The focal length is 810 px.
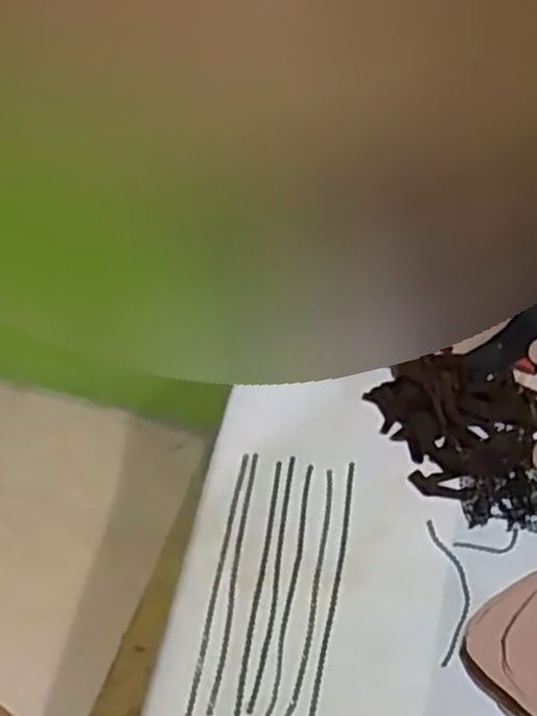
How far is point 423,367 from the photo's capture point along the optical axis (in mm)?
751

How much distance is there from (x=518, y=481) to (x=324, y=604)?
8.44 inches

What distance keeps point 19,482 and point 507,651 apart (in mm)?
1283

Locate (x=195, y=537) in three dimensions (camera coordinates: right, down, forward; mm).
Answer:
(-63, 158, 697)

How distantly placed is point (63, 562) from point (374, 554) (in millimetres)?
1087

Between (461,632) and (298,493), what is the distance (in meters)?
0.191

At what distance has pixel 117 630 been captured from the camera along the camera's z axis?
1.530m

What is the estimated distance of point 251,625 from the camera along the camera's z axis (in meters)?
0.641

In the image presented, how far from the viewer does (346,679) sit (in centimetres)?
60.9

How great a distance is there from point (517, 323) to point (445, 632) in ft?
1.050

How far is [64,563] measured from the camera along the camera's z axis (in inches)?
63.57

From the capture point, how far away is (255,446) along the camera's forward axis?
2.436 ft

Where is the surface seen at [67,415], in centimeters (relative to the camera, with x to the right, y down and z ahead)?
(-40.8, 13.3, 173.6)

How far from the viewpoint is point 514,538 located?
2.222ft

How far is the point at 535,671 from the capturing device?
0.591 meters

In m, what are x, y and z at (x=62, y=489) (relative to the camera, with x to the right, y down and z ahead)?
(-0.415, 0.277, 1.677)

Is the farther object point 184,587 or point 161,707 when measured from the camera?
point 184,587

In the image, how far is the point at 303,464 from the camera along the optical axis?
0.730 metres

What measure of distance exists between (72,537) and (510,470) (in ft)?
3.727
